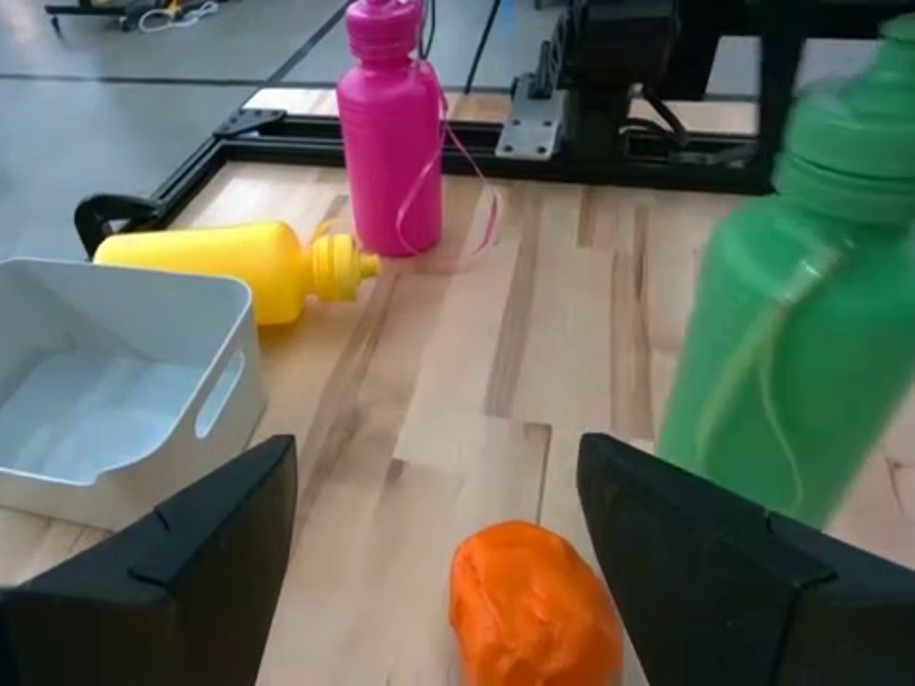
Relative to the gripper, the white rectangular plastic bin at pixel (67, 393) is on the left.
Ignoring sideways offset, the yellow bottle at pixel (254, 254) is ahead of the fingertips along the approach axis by 313 mm.
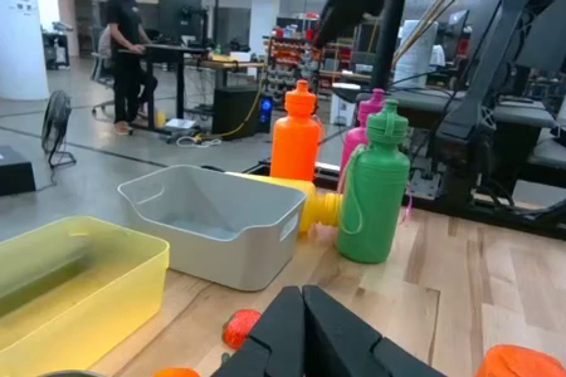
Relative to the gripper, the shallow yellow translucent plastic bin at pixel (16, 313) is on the left.
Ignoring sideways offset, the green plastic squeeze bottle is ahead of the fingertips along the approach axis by 366 mm.
